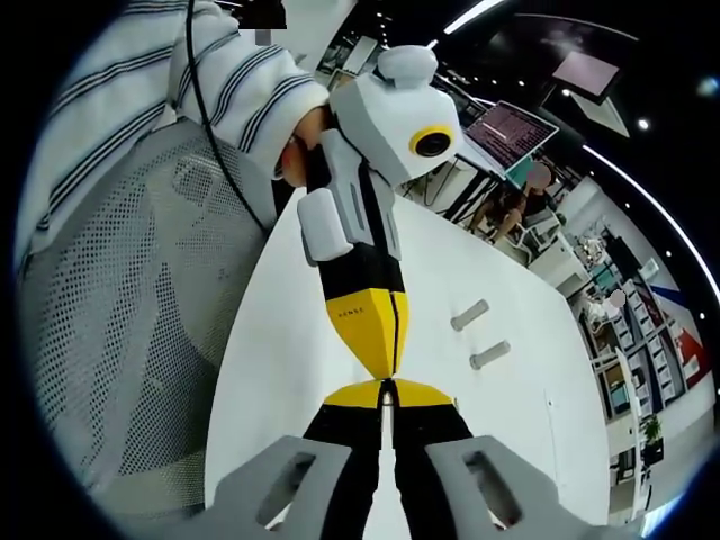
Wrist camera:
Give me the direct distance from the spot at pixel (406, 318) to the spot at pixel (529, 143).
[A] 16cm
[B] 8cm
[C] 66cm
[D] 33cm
C
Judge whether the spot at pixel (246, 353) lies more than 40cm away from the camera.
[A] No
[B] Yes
A
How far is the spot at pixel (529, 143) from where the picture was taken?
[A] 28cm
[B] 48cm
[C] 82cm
B
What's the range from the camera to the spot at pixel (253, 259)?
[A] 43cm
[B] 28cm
B
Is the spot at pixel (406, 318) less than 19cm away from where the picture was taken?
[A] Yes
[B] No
A
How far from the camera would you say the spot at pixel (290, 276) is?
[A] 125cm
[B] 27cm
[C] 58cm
B
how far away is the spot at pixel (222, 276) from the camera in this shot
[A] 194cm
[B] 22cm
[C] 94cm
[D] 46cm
B
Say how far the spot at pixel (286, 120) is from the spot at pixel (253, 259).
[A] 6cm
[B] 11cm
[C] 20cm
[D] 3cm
C
